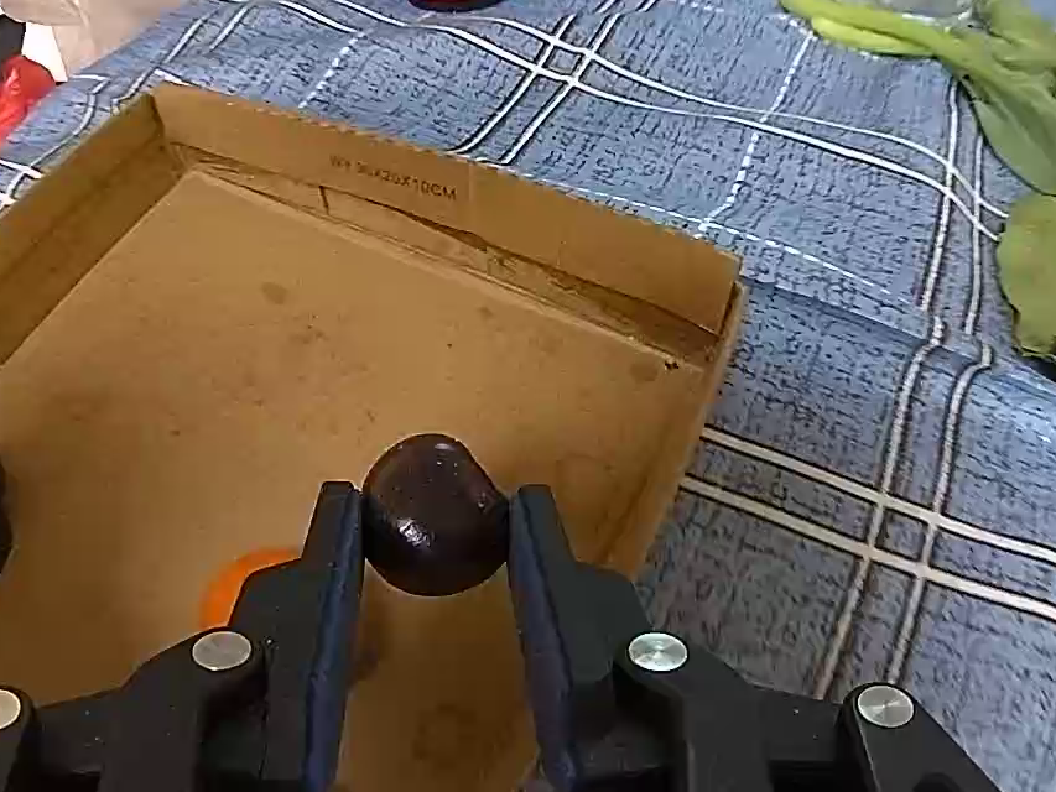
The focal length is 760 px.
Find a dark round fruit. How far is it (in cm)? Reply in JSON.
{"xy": [433, 511], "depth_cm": 11.7}
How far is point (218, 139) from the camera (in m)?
0.242
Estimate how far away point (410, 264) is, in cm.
22.3
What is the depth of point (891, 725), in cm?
5.9
